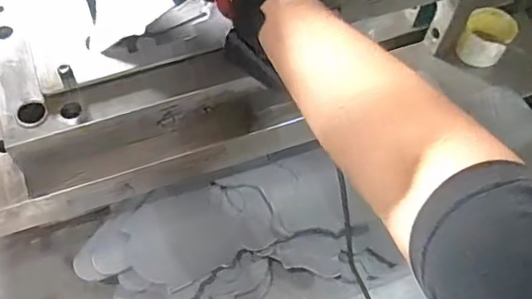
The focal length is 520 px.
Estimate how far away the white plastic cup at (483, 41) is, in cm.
73.1
